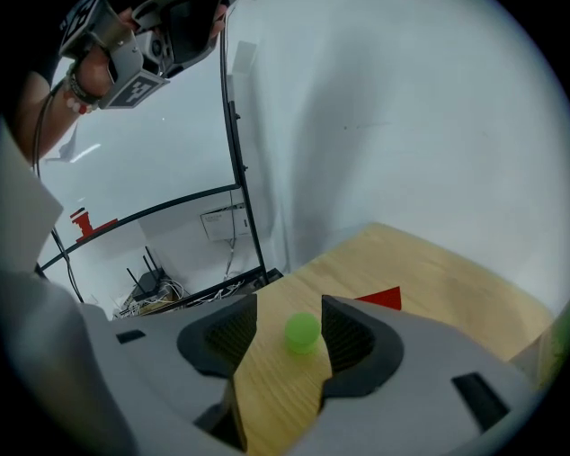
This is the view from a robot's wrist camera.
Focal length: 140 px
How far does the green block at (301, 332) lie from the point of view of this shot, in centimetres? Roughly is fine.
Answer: 9
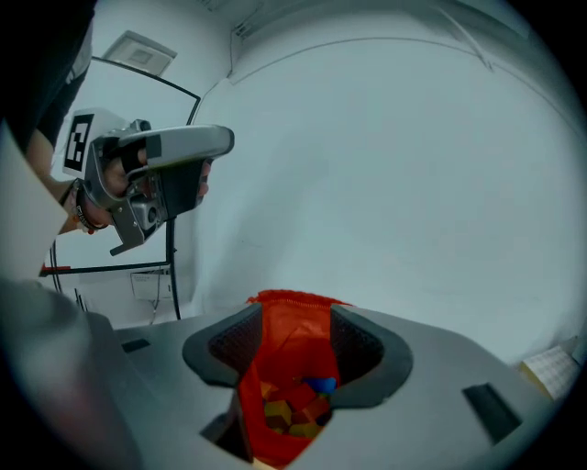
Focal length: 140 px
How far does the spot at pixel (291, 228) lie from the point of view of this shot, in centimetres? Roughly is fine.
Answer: 47
